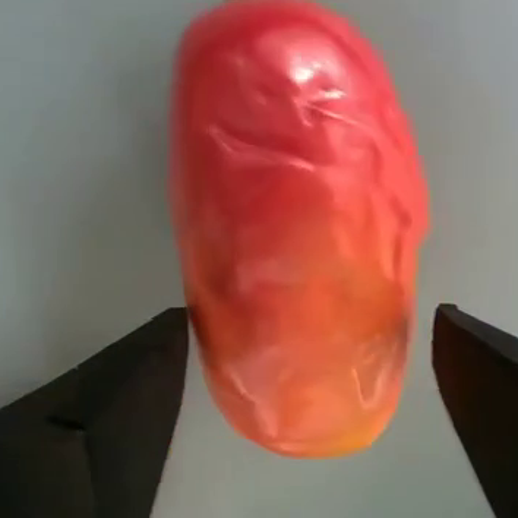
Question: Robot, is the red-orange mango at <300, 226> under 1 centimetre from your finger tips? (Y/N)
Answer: N

